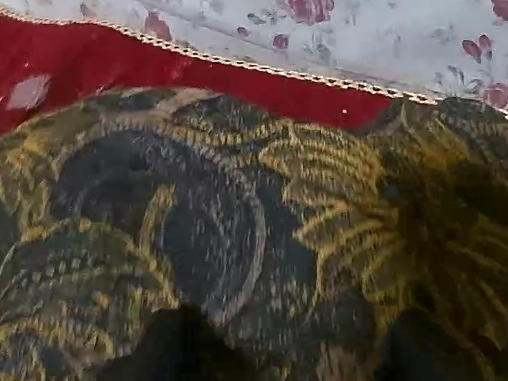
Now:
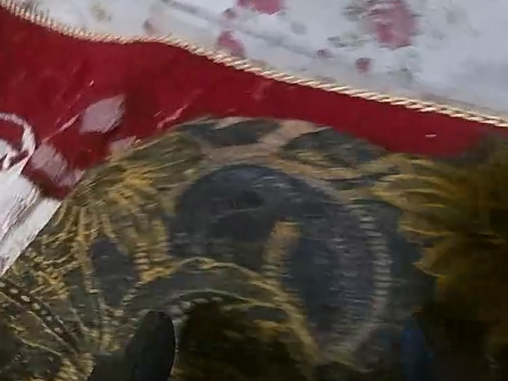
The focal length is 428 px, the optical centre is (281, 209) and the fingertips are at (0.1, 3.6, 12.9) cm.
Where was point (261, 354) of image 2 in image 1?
[130, 321]
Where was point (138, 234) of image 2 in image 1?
[24, 194]
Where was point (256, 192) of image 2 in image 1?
[141, 156]
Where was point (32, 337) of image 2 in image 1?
out of view
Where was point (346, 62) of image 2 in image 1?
[265, 40]
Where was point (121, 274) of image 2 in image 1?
[5, 234]
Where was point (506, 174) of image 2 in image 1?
[406, 141]
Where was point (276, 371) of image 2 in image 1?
[148, 340]
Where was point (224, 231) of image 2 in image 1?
[105, 193]
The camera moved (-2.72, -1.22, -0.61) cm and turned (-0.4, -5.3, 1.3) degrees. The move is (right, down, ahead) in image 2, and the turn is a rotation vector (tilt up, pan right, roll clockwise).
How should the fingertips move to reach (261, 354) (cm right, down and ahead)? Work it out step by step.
Same point in image 1: (130, 321)
Lens distortion: too large to triangulate
Depth by eye ≈ 12.1 cm
Right of the camera ≈ -0.6 cm
Down from the camera ≈ 4.3 cm
From the fingertips = (right, down, depth) - fingertips = (-0.6, 4.3, 12.1) - (0.1, 3.6, 12.9) = (-0.7, 0.7, -0.8) cm
Is that point where the fingertips would close? yes
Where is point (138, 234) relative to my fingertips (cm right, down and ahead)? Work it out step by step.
Same point in image 1: (24, 194)
Lens distortion: too large to triangulate
Depth by eye ≈ 14.7 cm
Right of the camera ≈ -5.1 cm
Down from the camera ≈ 0.9 cm
From the fingertips = (right, down, depth) - fingertips = (-5.1, 0.9, 14.7) - (0.1, 3.6, 12.9) = (-5.2, -2.7, 1.8) cm
Is that point where the fingertips would close? no
